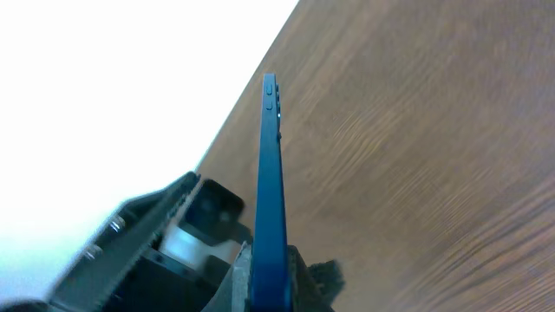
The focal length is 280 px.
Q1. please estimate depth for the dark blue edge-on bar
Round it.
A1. From the viewpoint of this photo, the dark blue edge-on bar is 7 cm away.

